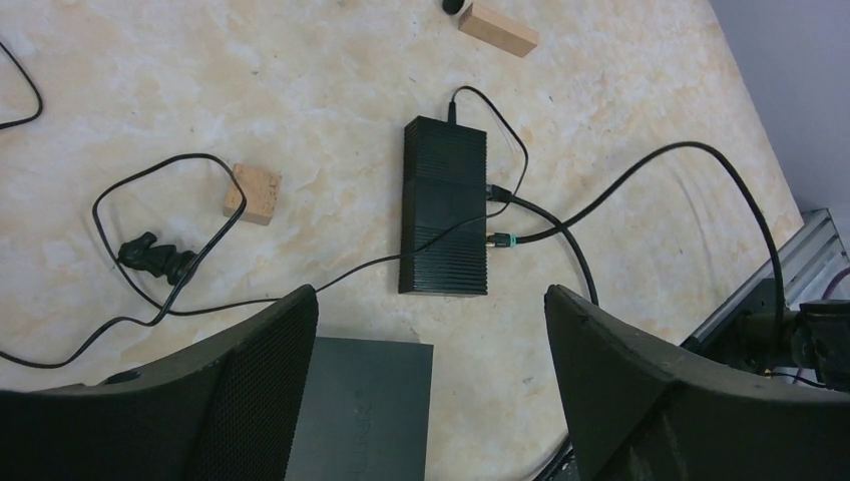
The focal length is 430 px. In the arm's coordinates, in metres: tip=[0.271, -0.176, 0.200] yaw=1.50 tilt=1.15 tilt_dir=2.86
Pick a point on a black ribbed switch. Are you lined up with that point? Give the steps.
Black ribbed switch: pixel (444, 197)
Where the gripper would land if it went straight down: (324, 319)
Error right in the image ~ 0.082 m
Error up in the image ~ 0.096 m
Image right, in the arm's axes = (cos(yaw), sin(yaw)) = (cos(1.50), sin(1.50)) = (0.071, 0.997)
Image up, in the arm's axes = (-sin(yaw), cos(yaw)) = (-0.997, 0.071)
Move = error right * image right + error up * image up = 0.082 * (0.071, 0.997) + 0.096 * (-0.997, 0.071) = (-0.090, 0.089) m
Goal = tip + move = (0.271, -0.176) + (-0.090, 0.089) = (0.181, -0.087) m
Length of the move = sqrt((-0.090)**2 + 0.089**2) = 0.127 m
Lined up (within 0.02 m)? 0.127 >= 0.02, so no
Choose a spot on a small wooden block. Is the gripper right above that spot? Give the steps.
Small wooden block: pixel (485, 24)
Where the gripper would land if it went straight down: (324, 319)
Error right in the image ~ 0.124 m
Error up in the image ~ 0.270 m
Image right, in the arm's axes = (cos(yaw), sin(yaw)) = (cos(1.50), sin(1.50)) = (0.071, 0.997)
Image up, in the arm's axes = (-sin(yaw), cos(yaw)) = (-0.997, 0.071)
Move = error right * image right + error up * image up = 0.124 * (0.071, 0.997) + 0.270 * (-0.997, 0.071) = (-0.260, 0.143) m
Goal = tip + move = (0.271, -0.176) + (-0.260, 0.143) = (0.011, -0.033) m
Length of the move = sqrt((-0.260)**2 + 0.143**2) = 0.297 m
Lined up (within 0.02 m)? 0.297 >= 0.02, so no
